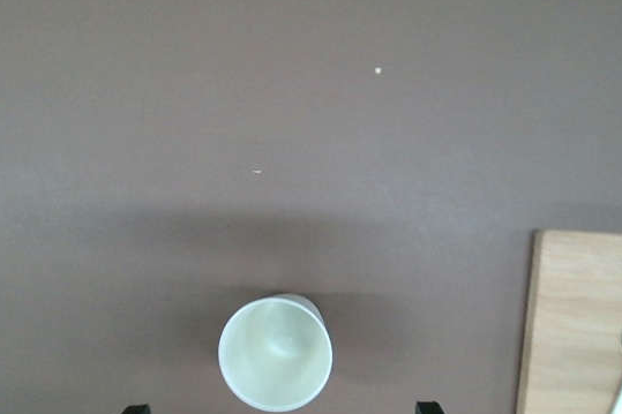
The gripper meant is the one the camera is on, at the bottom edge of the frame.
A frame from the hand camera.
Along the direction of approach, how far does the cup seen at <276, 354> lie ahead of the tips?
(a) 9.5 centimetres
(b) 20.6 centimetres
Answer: (b) 20.6 centimetres
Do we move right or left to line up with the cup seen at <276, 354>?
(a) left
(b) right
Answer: (a) left
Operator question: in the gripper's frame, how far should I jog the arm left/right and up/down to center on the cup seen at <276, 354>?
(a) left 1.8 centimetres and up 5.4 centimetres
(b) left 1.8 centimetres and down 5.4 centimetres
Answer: (b) left 1.8 centimetres and down 5.4 centimetres
